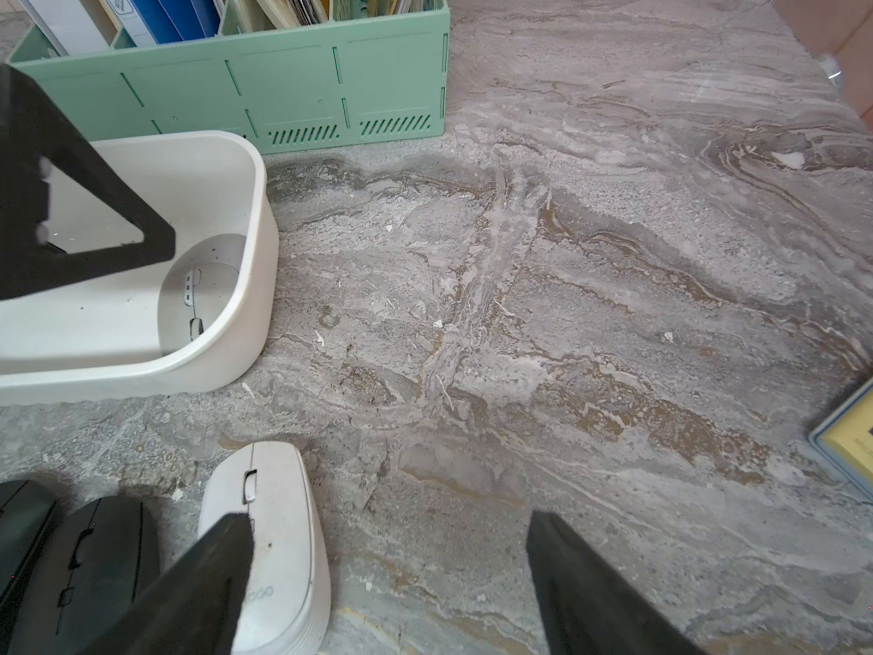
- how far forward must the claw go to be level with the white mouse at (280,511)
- About 6.2 centimeters
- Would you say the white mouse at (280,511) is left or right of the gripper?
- Left
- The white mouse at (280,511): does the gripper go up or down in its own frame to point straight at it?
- Down
